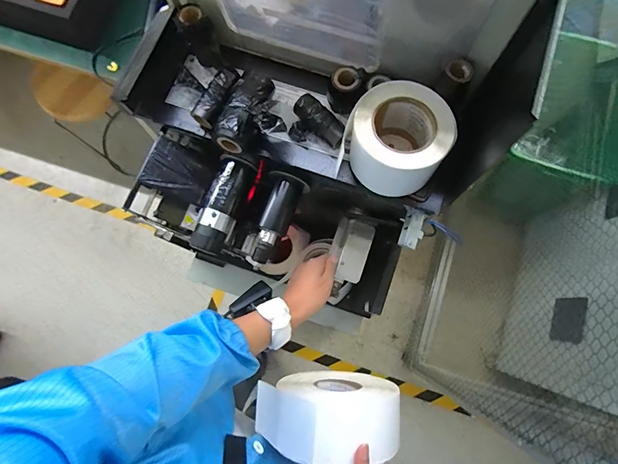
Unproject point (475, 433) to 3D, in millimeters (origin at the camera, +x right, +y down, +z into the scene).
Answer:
(613, 739, 1257)

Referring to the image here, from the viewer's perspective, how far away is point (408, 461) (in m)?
1.354

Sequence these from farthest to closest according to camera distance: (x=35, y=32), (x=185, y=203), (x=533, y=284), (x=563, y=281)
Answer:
(x=533, y=284) > (x=563, y=281) > (x=35, y=32) > (x=185, y=203)

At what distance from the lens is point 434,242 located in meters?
1.443

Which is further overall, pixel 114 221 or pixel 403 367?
pixel 114 221

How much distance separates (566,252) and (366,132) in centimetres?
94.0

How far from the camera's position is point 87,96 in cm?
119.5

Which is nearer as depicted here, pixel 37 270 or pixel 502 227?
pixel 502 227

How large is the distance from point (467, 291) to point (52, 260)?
71.01 inches

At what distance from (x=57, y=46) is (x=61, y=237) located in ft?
3.279

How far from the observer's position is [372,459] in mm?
499

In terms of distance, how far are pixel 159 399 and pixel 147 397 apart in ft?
0.044

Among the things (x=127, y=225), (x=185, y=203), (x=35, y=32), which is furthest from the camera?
(x=127, y=225)

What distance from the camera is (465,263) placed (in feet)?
4.499

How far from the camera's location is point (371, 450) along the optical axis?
0.505m

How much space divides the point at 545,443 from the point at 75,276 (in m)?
1.758

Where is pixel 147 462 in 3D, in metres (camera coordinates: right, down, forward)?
(-0.193, 0.277, 0.438)

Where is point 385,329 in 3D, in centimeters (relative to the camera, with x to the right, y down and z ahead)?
(31.4, 39.4, 140.0)

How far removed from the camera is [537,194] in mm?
1178

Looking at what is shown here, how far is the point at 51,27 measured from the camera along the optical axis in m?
0.854

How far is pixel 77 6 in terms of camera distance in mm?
820

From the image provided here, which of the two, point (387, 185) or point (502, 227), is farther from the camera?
point (502, 227)

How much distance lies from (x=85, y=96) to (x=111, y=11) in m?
0.439
